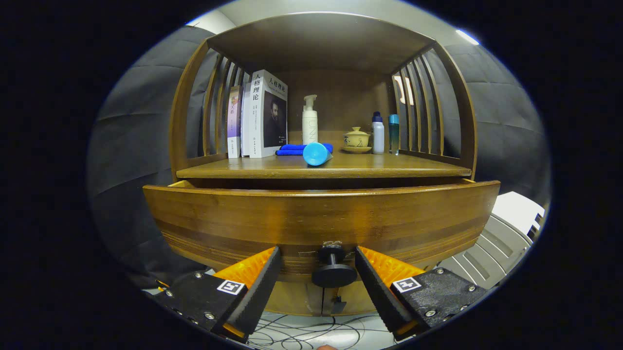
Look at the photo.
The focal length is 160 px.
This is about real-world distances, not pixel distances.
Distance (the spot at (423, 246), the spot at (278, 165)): 23.6cm.
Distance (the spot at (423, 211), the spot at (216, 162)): 38.1cm.
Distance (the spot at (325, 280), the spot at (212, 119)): 42.4cm.
